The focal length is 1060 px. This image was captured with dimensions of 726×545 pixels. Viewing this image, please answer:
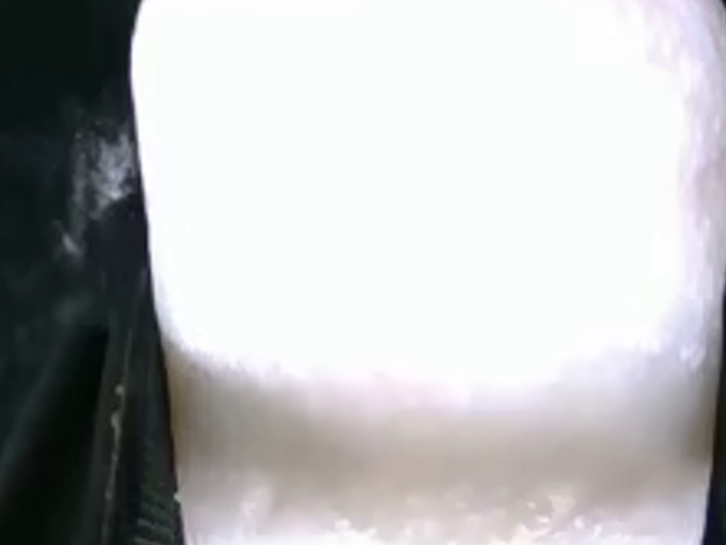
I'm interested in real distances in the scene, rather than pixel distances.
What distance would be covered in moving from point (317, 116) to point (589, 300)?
33mm

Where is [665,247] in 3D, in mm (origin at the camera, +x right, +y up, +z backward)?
(30, 2, -106)

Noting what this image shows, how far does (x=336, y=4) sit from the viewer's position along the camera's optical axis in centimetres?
10.2

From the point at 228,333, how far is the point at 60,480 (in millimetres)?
24

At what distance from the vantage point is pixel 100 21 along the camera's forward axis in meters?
0.131

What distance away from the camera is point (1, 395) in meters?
0.144

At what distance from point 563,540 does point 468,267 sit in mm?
31

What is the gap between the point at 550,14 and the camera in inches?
3.98

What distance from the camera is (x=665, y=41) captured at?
0.336ft

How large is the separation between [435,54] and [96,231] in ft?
0.188

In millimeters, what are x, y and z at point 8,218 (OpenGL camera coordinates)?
(-46, 7, -138)

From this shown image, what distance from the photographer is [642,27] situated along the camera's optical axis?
102mm

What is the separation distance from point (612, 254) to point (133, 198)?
2.48 inches

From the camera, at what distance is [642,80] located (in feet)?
0.335

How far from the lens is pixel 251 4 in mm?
103

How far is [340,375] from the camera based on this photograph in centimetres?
10.8

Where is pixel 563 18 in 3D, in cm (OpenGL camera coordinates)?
(1.9, 2.4, -10.1)

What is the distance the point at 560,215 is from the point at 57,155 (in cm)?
6.7
